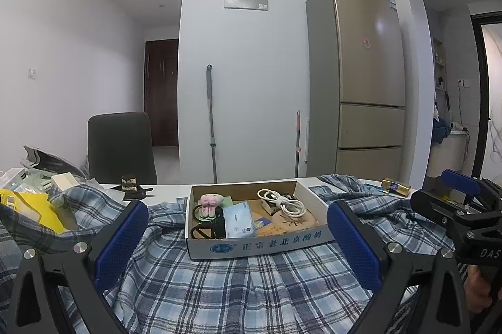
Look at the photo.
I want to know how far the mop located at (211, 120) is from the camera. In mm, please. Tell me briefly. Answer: 1478 millimetres.
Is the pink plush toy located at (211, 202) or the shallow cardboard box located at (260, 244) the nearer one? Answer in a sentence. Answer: It's the shallow cardboard box.
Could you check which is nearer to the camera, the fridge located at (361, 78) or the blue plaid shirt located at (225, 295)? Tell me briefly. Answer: Should be the blue plaid shirt.
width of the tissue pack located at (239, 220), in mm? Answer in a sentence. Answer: It measures about 43 millimetres.
